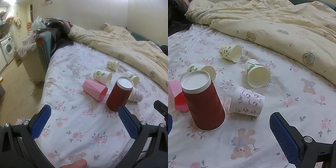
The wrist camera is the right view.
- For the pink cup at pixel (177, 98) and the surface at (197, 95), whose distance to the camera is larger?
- the pink cup at pixel (177, 98)
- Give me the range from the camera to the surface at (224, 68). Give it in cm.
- about 45.2 cm
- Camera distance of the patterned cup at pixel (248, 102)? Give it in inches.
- about 10.9 in
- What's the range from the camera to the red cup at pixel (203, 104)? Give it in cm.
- about 22.1 cm
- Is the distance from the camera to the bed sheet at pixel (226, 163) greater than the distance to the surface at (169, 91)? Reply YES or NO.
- NO
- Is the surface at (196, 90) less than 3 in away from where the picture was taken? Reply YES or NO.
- NO
